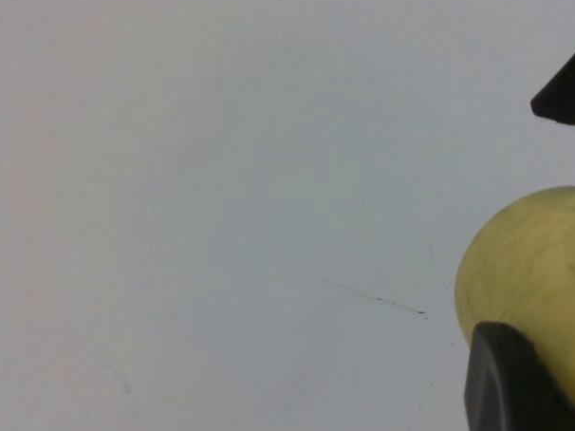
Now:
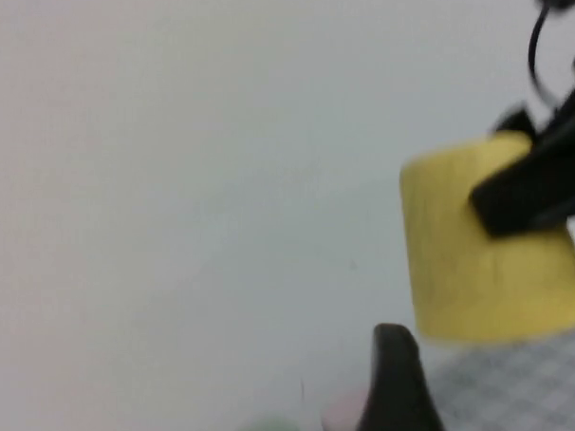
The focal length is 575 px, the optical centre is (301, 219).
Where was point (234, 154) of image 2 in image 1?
[264, 195]
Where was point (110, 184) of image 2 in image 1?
[135, 237]
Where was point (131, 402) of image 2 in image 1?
out of view
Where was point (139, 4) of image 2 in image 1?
[154, 53]
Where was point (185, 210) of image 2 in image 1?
[216, 258]
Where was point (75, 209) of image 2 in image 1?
[100, 265]
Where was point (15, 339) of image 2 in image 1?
[43, 410]
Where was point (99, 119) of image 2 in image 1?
[120, 170]
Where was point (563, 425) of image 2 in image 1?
out of view
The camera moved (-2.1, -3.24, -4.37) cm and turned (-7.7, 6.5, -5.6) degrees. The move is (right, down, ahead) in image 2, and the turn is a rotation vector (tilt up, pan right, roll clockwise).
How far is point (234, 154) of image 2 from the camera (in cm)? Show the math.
Same point in image 1: (264, 195)
Lens distortion: small
Without the rotation = (264, 195) rotated by (7.7, -6.5, 5.6) degrees = (203, 109)
Disparity in y = 109 - 154 = -45 px
Pixels from centre = 109 - 219 = -110 px
Depth = (focal length · move down - pixels from centre · move ahead) / disparity = (575 · (-3.24) - (-110) · (-4.37)) / (-45) = (-1863 - 480.7) / (-45) = -2343.7 / (-45) = 52.1 cm
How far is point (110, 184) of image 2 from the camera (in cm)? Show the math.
Same point in image 1: (135, 237)
Lens distortion: small
Without the rotation = (135, 237) rotated by (7.7, -6.5, 5.6) degrees = (63, 138)
Disparity in x = 63 - 110 = -47 px
Pixels from centre = 63 - 301 = -238 px
Depth = (focal length · move right - pixels from centre · move ahead) / disparity = (575 · (-2.1) - (-238) · (-4.37)) / (-47) = (-1207.5 - 1040.06) / (-47) = -2247.56 / (-47) = 47.8 cm
